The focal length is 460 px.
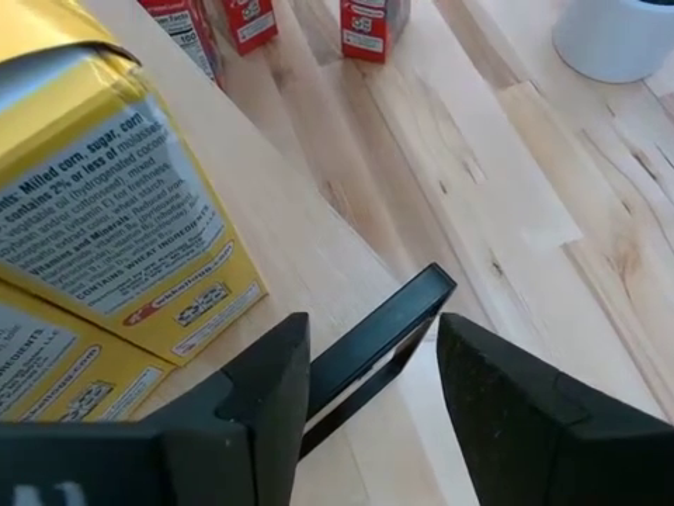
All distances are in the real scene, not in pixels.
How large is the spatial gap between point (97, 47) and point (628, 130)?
0.439 m

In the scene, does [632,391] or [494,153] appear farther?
[494,153]

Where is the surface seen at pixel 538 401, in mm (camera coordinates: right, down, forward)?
(28, 21, 64)

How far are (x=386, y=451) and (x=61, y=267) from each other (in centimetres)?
25.9

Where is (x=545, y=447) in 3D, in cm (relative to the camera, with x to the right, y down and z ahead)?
(2.8, 2.6, 6.1)

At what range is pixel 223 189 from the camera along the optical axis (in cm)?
19.3

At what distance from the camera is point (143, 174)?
0.078 metres

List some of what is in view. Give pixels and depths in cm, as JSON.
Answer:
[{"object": "black rail", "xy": [378, 345], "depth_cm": 13.6}, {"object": "yellow box", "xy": [75, 197], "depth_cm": 7.2}]

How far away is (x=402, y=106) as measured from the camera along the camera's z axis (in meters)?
0.403

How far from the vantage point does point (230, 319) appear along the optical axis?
0.163 m

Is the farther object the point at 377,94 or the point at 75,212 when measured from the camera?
the point at 377,94

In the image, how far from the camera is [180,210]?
9.3 centimetres

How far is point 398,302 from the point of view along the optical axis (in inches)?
5.54

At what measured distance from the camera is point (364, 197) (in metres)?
0.367

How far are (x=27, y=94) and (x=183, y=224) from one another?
4.1cm

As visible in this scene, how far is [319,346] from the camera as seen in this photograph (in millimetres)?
169

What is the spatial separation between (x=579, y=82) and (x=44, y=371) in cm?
45.9
